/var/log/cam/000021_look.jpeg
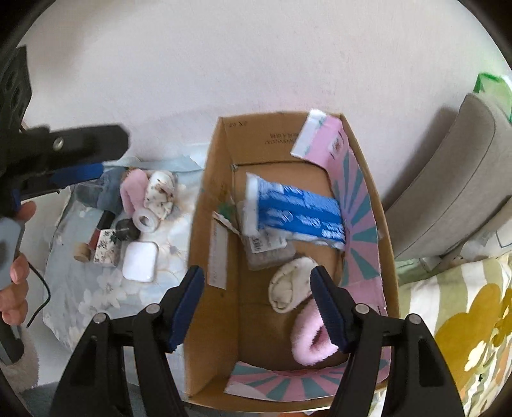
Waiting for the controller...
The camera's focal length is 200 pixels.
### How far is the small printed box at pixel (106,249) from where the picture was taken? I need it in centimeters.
24.5 cm

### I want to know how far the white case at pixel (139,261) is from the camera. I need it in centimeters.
25.1 cm

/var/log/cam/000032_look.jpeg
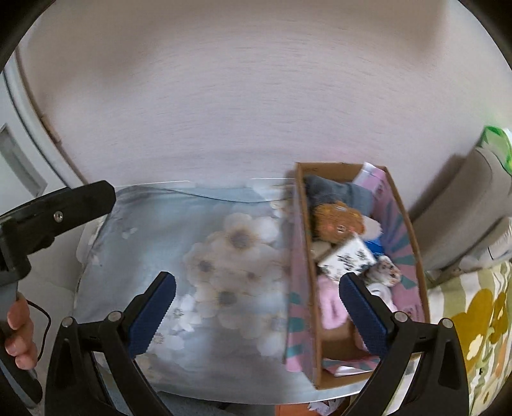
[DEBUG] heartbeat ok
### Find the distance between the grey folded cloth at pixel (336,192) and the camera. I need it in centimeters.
27.1 cm

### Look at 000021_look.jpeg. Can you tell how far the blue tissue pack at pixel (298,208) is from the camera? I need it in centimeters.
22.2 cm

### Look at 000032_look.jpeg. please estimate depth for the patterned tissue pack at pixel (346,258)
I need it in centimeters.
21.8 cm

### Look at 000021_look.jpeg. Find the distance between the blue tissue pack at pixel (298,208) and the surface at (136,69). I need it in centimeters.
28.9 cm

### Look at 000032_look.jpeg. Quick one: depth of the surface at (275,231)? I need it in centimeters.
34.4 cm

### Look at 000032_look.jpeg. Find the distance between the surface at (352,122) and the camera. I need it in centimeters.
25.1 cm

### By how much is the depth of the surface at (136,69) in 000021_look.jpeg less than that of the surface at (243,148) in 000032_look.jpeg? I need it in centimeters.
14.2 cm

